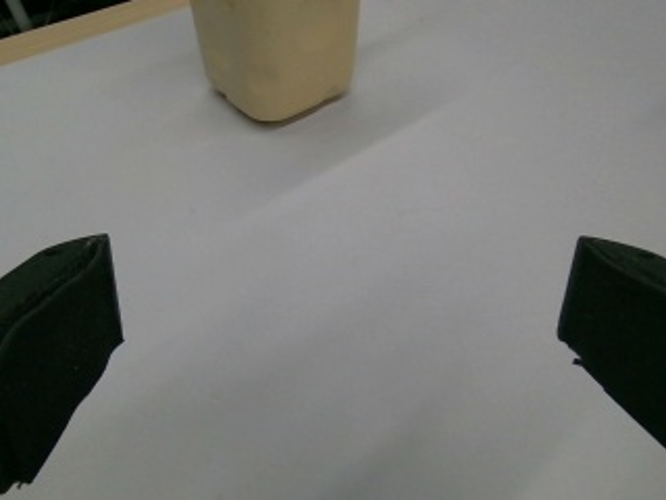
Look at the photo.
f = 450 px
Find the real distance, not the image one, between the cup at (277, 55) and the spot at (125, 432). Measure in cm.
19.9 centimetres
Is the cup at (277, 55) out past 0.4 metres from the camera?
no
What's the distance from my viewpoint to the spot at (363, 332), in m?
0.195 metres
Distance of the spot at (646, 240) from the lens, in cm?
23.4 centimetres
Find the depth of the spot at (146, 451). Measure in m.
0.160 metres
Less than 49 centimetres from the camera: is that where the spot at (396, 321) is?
yes
